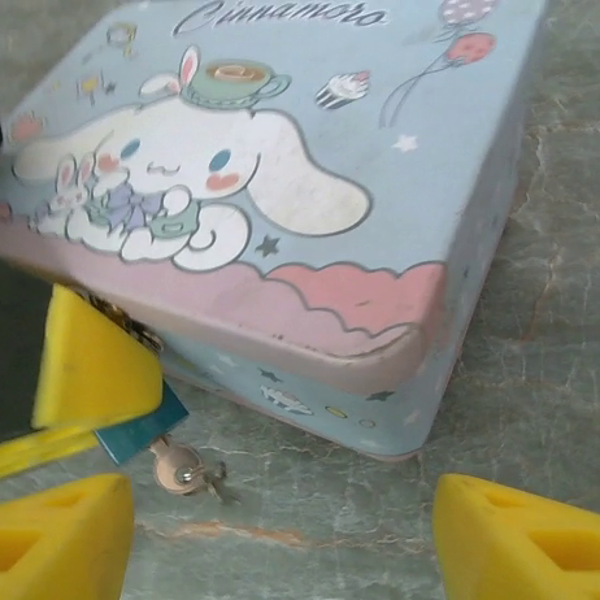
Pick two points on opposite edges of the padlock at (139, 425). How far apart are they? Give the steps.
Actual size ≈ 2.4 cm
Edges: (105, 451), (177, 399)
Apparent size = √((177 - 105)² + (451 - 399)²) = 89 px
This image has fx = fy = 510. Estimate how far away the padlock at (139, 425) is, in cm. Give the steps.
Distance from the camera = focal length · actual size / apparent size = 510 · 2.4 / 89 = 13.8 cm
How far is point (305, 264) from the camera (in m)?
0.110
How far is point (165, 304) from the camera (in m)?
0.117
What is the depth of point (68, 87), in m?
0.181
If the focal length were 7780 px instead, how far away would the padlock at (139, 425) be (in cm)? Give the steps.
Distance from the camera = focal length · actual size / apparent size = 7780 · 2.4 / 89 = 209.8 cm
